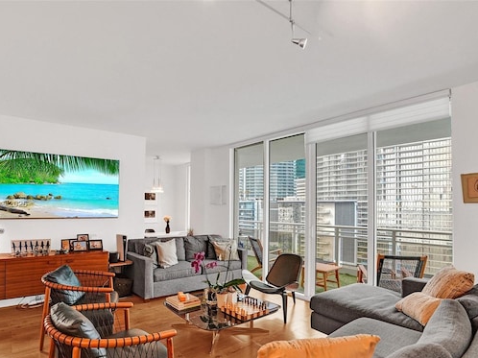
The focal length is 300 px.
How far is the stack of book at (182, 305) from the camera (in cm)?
308.4
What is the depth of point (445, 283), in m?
2.336
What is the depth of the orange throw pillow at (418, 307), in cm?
233.8
